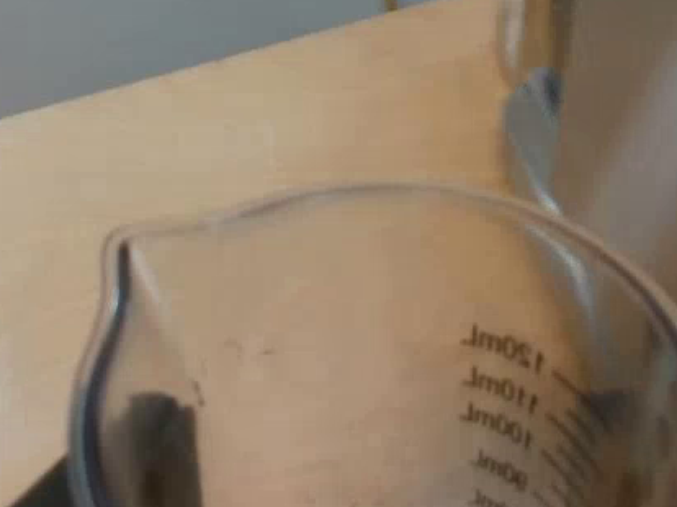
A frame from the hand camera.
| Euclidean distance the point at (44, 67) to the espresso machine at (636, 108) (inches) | 32.0 |
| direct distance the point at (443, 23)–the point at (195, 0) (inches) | 18.9 |
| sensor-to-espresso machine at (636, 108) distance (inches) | 12.5 |
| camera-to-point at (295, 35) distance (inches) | 41.9 |
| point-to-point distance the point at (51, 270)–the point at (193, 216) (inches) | 3.0 |
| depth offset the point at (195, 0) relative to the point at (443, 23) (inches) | 16.4 |
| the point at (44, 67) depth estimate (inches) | 39.9 |
